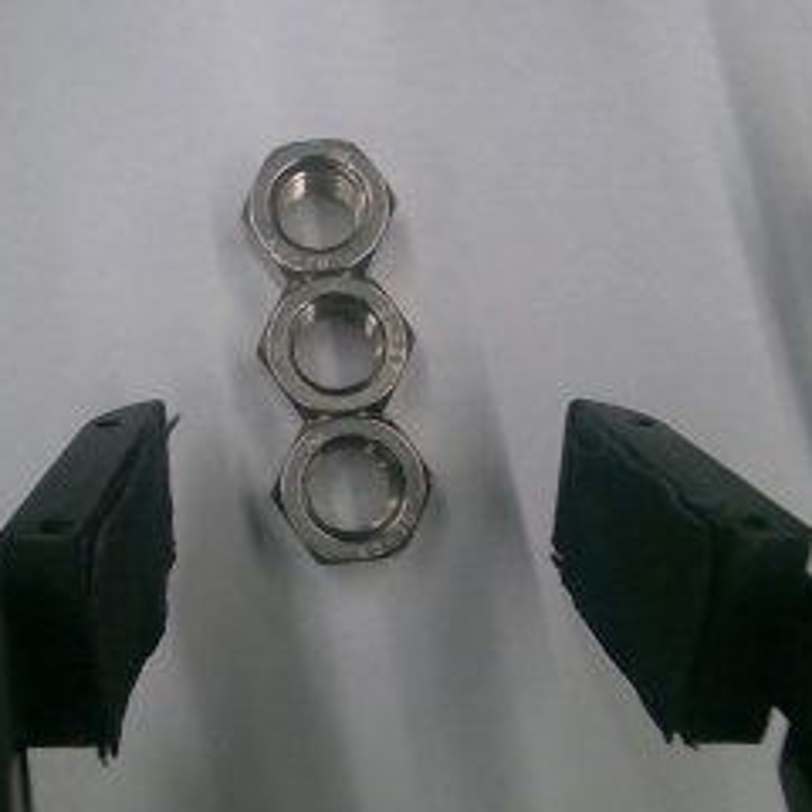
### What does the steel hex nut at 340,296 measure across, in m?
About 0.021 meters

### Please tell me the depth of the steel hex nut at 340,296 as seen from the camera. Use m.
About 0.110 meters

